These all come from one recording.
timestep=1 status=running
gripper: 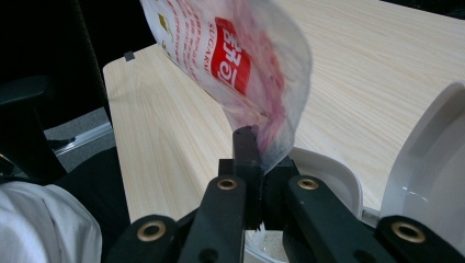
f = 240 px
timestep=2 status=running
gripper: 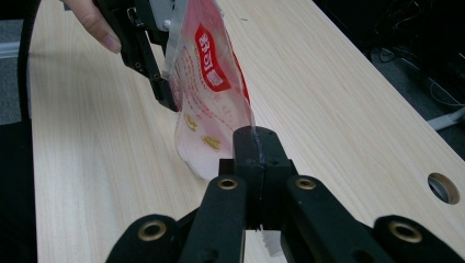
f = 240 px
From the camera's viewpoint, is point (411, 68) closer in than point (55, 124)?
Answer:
No.
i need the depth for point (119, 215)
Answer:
About 10.3 inches.
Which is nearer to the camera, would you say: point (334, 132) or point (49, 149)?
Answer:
Point (49, 149) is closer.
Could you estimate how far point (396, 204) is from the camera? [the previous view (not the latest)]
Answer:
Estimated at 4.8 inches.
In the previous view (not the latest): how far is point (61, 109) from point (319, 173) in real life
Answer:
~59.5 inches
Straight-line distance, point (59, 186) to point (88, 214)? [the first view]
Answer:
Just about 4.8 inches.
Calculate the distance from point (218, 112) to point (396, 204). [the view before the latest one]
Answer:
Just about 10.6 inches.
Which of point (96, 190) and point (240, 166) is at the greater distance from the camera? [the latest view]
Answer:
My answer is point (96, 190).
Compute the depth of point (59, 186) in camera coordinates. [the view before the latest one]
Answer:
Maybe 16.3 inches.
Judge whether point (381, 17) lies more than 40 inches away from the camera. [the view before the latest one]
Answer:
No.
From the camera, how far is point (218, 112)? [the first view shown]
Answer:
Estimated at 14.2 inches.
